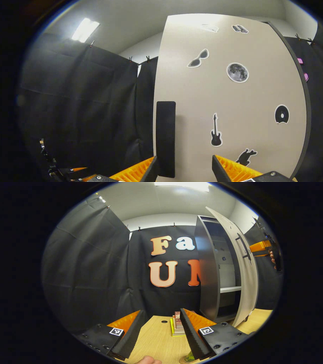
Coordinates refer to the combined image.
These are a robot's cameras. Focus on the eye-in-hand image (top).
pixel column 236, row 145 → the part-open cabinet door located at column 232, row 117 length	50 millimeters
the part-open cabinet door located at column 232, row 117 camera depth	140 millimeters
pixel column 232, row 33 z distance from camera	182 millimeters
camera range to pixel column 236, row 145	123 millimeters
